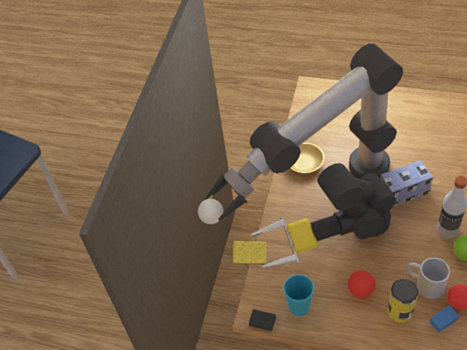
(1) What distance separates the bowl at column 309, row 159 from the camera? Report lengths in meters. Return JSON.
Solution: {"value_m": 2.19}
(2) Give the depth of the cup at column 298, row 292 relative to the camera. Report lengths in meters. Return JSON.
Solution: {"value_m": 1.88}
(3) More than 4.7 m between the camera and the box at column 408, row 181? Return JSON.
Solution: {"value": false}
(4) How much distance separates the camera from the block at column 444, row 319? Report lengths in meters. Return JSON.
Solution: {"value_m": 1.80}
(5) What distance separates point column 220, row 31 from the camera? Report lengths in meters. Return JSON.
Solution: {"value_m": 4.00}
